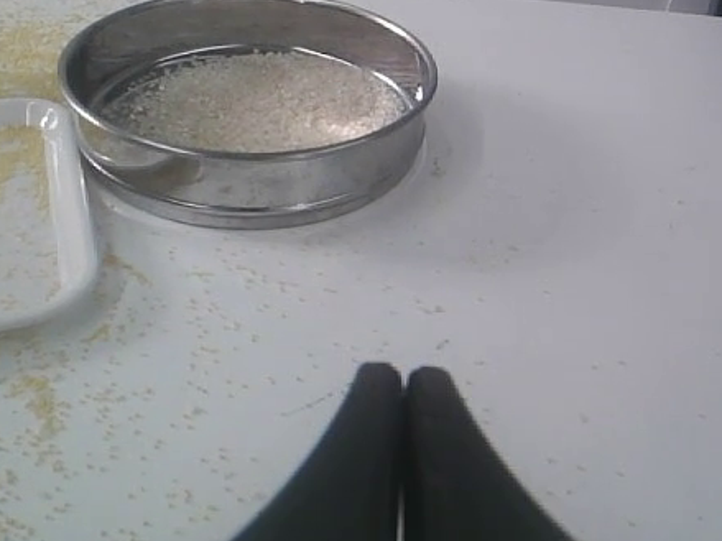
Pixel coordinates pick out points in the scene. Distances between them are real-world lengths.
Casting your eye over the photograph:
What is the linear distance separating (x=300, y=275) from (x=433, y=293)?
0.064 m

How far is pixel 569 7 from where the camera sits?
2.170 feet

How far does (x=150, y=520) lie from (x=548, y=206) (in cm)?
26.2

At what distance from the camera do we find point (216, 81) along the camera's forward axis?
1.694 feet

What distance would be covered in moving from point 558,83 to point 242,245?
0.907 feet

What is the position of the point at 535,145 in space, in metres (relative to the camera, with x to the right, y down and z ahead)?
(0.108, -0.077, 0.493)

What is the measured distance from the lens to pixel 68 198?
16.68 inches

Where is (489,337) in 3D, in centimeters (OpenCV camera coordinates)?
(5.8, 3.0, 36.5)

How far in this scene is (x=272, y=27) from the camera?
545 mm

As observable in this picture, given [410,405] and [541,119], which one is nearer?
[410,405]

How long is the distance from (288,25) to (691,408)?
357 millimetres

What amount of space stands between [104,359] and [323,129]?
19.5cm

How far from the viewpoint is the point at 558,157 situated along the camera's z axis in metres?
0.484

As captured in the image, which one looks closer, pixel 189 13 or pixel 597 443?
pixel 597 443

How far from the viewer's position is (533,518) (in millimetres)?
80

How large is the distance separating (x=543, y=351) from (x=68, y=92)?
27.3 centimetres

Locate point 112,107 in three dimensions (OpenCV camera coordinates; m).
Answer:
(-0.146, -0.097, 0.484)

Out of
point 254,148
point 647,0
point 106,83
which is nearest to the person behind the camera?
point 254,148

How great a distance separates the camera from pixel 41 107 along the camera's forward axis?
478 millimetres

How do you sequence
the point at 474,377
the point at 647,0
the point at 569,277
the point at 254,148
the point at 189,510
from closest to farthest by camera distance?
the point at 189,510, the point at 474,377, the point at 569,277, the point at 254,148, the point at 647,0

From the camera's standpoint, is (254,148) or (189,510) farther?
(254,148)

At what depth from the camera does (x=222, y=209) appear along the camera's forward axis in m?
0.405

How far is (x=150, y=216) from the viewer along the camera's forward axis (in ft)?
1.391
